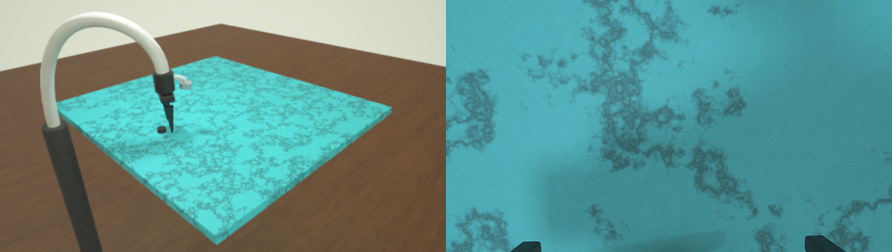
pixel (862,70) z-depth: 15.1 cm
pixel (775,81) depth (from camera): 15.2 cm
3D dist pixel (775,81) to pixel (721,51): 2.4 cm
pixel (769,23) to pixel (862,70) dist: 4.0 cm
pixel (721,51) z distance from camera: 15.1 cm
